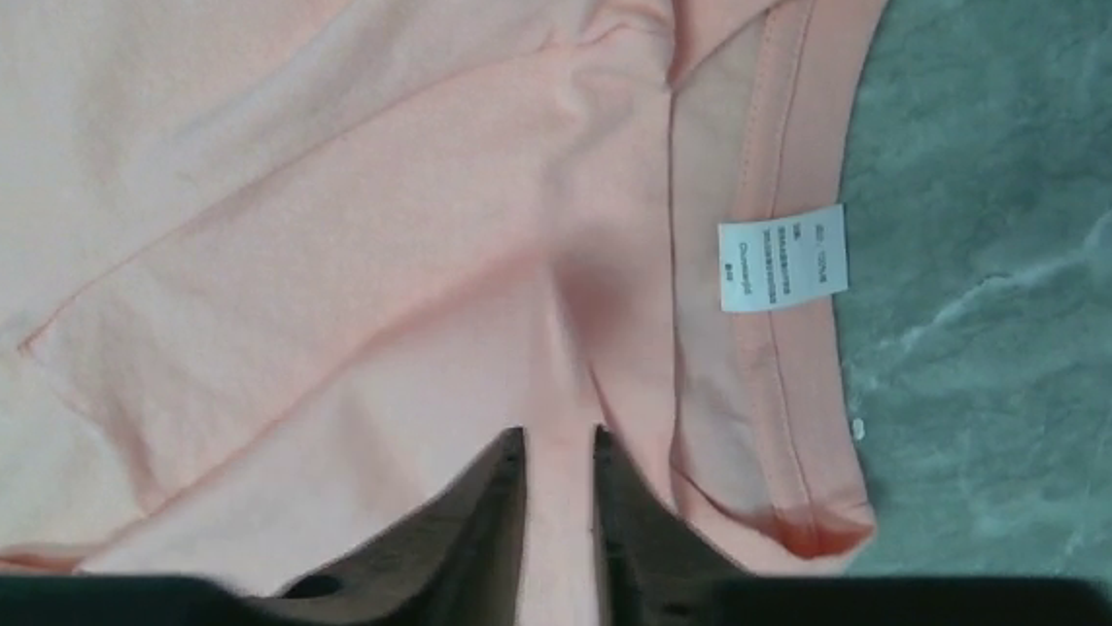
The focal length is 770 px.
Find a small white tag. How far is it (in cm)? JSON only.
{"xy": [784, 261], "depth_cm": 20.7}
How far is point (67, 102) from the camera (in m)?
0.221
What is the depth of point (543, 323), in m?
0.226
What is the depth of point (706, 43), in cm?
19.6
